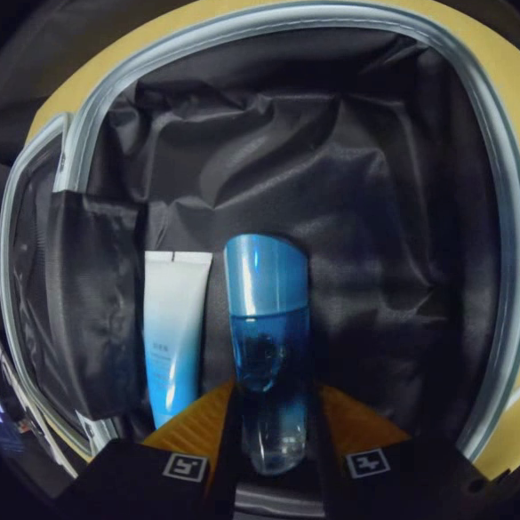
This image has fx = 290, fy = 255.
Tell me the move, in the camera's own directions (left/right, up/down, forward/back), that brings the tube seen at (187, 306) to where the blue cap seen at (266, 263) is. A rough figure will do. right: 46 mm, up: 25 mm, back: 36 mm
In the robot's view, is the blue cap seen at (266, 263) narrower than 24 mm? no
